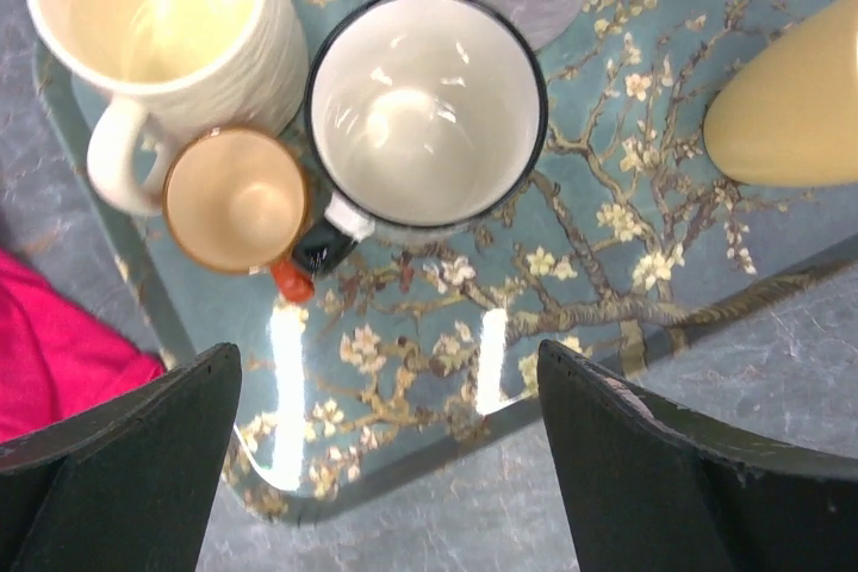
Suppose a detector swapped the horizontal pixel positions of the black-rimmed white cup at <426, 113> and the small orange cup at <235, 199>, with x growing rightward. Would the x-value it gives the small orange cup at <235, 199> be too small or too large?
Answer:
too large
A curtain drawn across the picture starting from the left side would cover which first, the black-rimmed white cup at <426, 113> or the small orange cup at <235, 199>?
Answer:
the small orange cup
